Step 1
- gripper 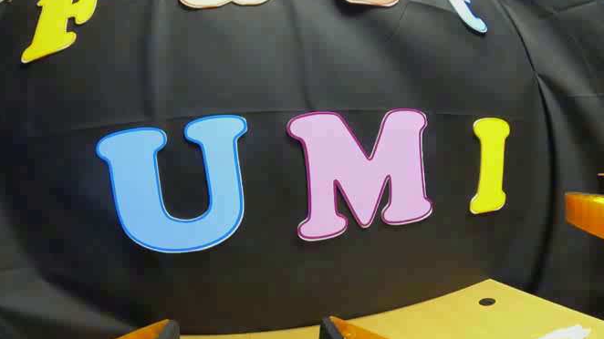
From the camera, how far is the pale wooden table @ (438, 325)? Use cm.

61.5 cm

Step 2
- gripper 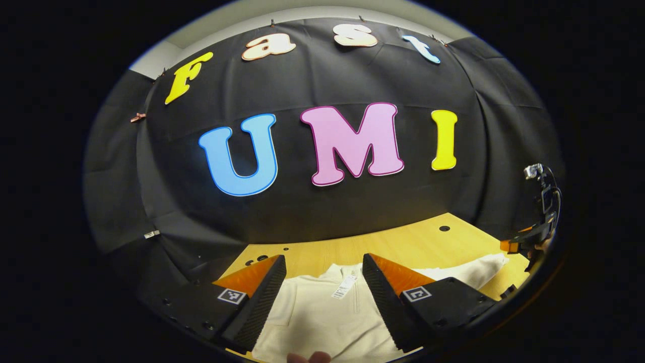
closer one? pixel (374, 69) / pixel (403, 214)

pixel (374, 69)

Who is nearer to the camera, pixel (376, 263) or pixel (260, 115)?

pixel (376, 263)

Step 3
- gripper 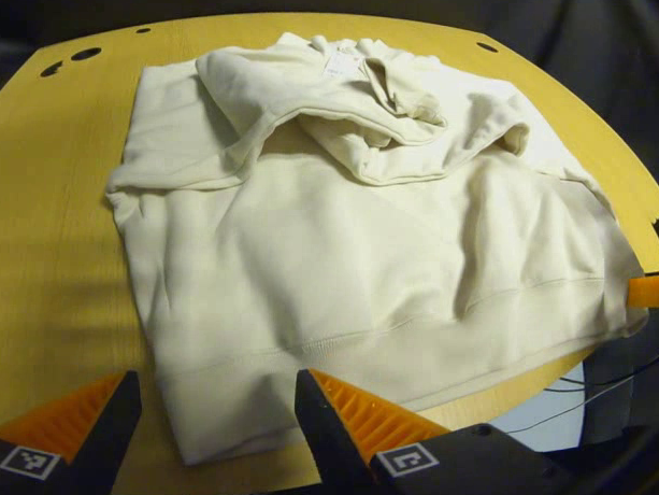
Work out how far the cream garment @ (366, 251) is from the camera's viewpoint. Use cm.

22.3 cm

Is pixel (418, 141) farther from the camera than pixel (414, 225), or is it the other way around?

pixel (418, 141)

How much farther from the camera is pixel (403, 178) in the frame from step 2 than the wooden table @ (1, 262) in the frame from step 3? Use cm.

41.4 cm

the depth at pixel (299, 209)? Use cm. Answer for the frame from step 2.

62.8 cm

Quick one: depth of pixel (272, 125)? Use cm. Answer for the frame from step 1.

61.0 cm

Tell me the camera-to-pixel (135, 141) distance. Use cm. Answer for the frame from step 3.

24.7 cm

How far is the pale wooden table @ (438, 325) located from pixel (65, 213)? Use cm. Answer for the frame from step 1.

100.0 cm

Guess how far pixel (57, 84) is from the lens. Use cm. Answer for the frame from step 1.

49.7 cm

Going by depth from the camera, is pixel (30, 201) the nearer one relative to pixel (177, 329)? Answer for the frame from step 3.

no

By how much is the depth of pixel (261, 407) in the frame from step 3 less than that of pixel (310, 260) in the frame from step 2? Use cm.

40.9 cm

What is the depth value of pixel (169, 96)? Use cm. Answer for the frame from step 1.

55.7 cm

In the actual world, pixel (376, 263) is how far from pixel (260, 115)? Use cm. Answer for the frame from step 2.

57.7 cm

